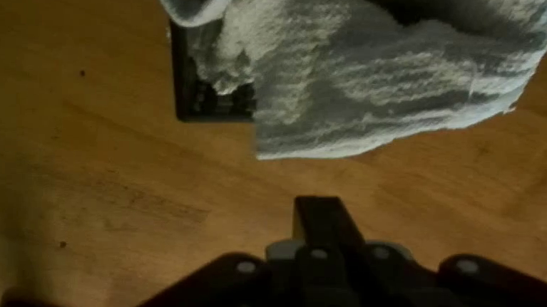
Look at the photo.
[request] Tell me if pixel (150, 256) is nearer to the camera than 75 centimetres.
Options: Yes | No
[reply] Yes
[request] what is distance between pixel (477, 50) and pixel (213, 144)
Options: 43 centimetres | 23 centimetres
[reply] 23 centimetres
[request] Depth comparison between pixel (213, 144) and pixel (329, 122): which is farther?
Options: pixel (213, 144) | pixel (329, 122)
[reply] pixel (213, 144)
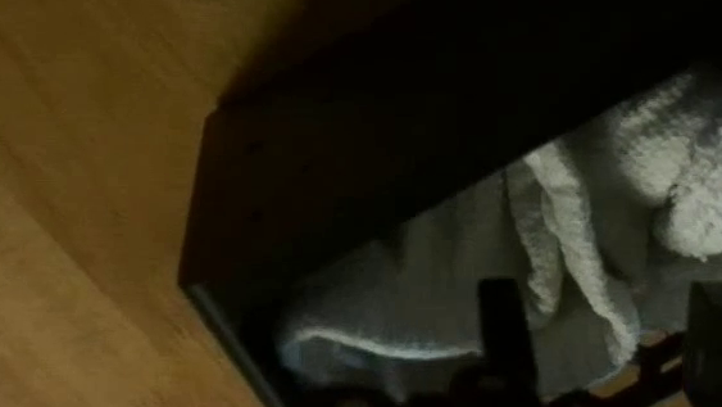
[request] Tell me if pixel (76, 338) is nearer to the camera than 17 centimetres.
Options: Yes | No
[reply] No
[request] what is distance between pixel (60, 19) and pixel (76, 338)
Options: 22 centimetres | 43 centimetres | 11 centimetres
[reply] 11 centimetres
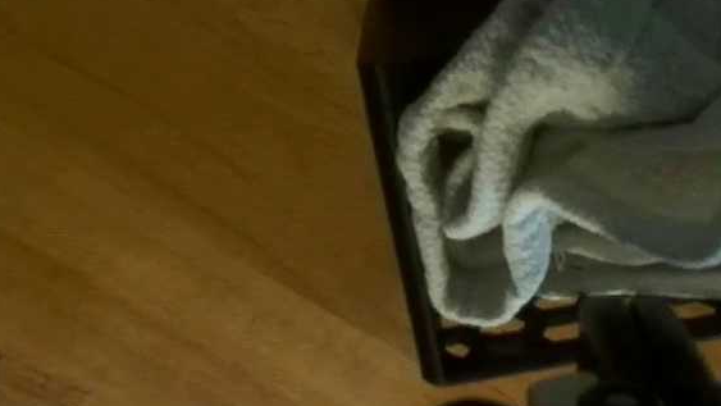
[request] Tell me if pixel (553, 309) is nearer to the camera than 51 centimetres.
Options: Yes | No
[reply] Yes
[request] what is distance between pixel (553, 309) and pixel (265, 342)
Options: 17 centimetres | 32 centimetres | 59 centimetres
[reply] 17 centimetres
